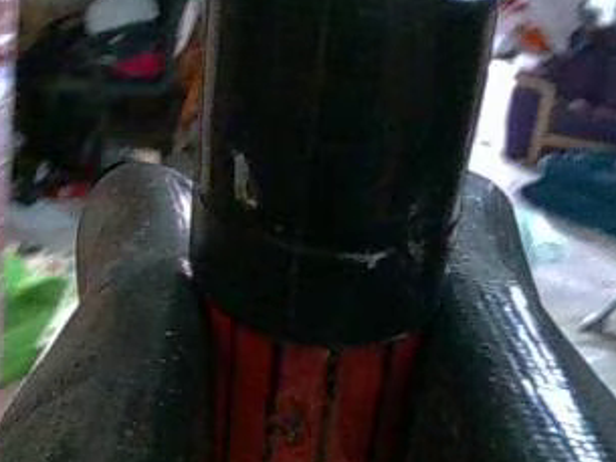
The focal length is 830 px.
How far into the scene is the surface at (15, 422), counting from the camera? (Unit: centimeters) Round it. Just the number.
6
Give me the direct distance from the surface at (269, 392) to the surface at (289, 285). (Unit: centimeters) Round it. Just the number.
1
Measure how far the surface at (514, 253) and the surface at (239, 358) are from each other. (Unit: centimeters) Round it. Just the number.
3
